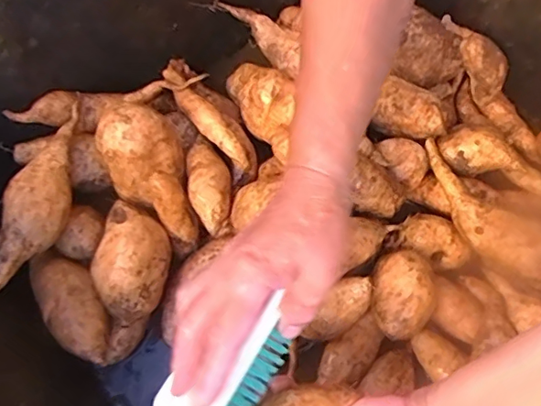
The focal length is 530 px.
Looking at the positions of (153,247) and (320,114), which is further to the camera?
(153,247)

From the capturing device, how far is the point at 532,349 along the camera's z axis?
28.7 centimetres

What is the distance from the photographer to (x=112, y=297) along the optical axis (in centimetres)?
43.4

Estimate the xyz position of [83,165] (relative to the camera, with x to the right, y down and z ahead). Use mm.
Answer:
(-175, -35, 507)

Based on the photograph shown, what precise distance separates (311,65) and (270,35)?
254mm

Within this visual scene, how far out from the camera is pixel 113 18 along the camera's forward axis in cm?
51.1

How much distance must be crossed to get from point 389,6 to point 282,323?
20.3cm

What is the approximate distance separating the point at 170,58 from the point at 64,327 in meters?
0.29

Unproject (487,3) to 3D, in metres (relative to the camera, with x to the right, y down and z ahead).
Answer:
(0.215, -0.197, 0.518)

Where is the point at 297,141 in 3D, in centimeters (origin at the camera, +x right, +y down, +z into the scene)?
(1.7, -3.7, 32.0)

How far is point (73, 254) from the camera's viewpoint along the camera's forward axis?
47.8 cm

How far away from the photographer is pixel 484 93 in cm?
53.2

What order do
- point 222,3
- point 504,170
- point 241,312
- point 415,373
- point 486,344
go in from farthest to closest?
1. point 222,3
2. point 504,170
3. point 415,373
4. point 486,344
5. point 241,312

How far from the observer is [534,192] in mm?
487

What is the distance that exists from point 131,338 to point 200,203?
5.41 inches

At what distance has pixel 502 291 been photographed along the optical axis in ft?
1.39

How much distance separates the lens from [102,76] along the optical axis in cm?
53.7

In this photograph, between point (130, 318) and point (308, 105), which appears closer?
point (308, 105)

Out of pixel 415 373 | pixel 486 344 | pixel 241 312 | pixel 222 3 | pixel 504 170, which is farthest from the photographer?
pixel 222 3

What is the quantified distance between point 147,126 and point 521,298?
0.34 metres

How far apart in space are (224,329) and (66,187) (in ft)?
0.80

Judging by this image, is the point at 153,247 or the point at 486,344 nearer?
the point at 486,344

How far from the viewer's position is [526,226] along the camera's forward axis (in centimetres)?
42.5
